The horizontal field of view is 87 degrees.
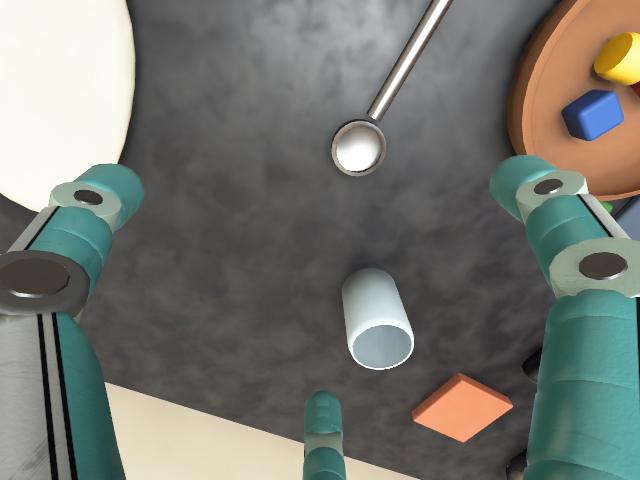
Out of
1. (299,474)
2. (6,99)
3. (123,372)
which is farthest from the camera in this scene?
(299,474)

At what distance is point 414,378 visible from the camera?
20.07 inches

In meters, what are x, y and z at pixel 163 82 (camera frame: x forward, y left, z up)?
(0.315, 0.146, 0.147)

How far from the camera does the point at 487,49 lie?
1.005ft

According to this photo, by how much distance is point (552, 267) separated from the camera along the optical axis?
0.231 feet

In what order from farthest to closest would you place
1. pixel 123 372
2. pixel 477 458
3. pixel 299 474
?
pixel 299 474 → pixel 477 458 → pixel 123 372

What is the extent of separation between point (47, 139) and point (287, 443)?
807 millimetres

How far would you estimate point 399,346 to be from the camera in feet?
1.213

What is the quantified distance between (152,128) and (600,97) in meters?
0.416

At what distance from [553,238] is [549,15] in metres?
0.311

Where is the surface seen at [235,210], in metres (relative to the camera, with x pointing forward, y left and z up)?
(0.376, 0.094, 0.033)

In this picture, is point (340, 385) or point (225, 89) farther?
point (340, 385)

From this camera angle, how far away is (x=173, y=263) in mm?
408

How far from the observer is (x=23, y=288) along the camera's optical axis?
0.061 metres

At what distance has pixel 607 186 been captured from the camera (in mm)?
345

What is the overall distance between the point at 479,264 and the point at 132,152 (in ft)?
1.352

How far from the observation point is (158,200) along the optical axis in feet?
1.212

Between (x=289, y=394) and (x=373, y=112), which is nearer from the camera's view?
(x=373, y=112)

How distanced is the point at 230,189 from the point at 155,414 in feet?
2.059

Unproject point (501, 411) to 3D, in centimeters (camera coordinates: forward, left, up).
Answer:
(52.2, -28.1, -26.5)

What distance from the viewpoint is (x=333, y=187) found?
36.6 centimetres

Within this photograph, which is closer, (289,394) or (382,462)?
(289,394)

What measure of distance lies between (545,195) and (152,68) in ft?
1.112
